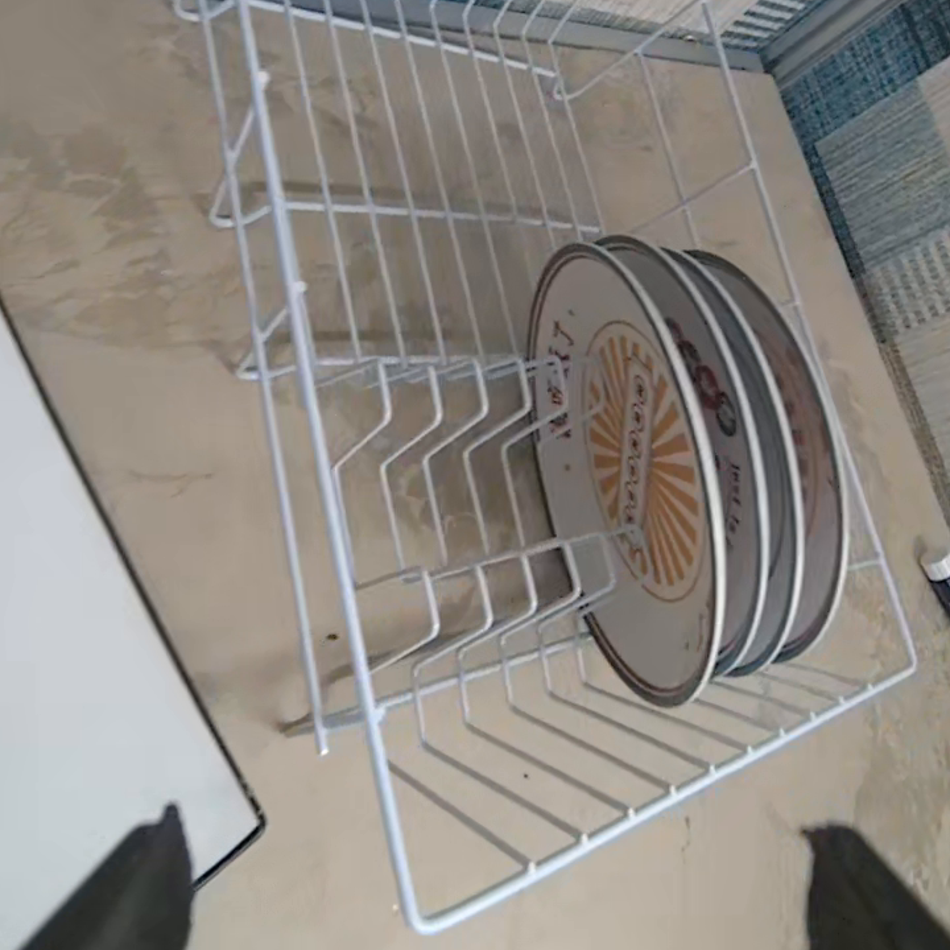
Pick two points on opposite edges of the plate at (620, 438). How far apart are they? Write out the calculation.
True size: about 20.1 cm
Opposite edges: (562, 249), (692, 697)
Apparent size = sqrt((692 - 562)^2 + (697 - 249)^2) = 466 px
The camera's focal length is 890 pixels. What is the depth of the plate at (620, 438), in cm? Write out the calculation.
Distance = focal length * true size / apparent size = 890 * 20.1 / 466 = 38.4 cm
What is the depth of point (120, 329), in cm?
39.3
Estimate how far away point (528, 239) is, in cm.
56.7
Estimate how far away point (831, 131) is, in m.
0.880
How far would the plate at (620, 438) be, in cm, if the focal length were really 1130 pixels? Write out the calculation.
Distance = focal length * true size / apparent size = 1130 * 20.1 / 466 = 48.7 cm
